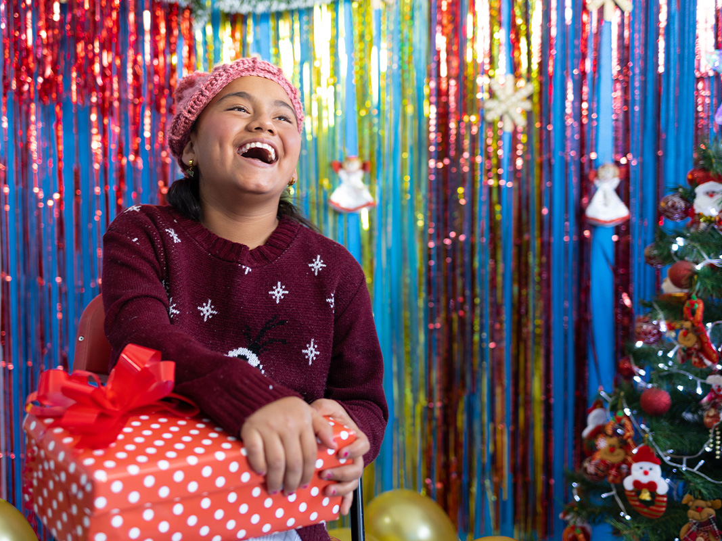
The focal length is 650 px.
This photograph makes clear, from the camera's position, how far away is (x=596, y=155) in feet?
8.15

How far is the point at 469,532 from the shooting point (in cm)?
258

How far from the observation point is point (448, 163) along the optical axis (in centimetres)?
257

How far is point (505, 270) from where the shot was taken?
256cm

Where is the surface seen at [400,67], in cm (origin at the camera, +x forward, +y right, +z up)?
(260, 16, 82)

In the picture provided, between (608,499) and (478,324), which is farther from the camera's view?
(478,324)

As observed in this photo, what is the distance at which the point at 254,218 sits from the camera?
1.22m

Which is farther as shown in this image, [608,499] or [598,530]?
[598,530]

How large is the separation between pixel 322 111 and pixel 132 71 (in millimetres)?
752

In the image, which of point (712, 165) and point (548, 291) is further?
point (548, 291)

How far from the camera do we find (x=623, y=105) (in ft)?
8.04

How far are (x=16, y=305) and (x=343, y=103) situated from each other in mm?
1462

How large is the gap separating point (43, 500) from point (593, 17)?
244 cm

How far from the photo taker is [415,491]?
238 cm

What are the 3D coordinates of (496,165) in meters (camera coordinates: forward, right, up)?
(2.55, 0.53, 0.41)

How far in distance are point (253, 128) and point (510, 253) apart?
160 cm

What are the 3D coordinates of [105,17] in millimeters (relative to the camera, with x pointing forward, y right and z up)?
(2428, -968, 962)

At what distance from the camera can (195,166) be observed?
131 cm

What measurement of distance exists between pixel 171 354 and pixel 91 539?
0.26m

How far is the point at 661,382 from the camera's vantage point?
1844mm

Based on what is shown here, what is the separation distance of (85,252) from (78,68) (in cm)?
69
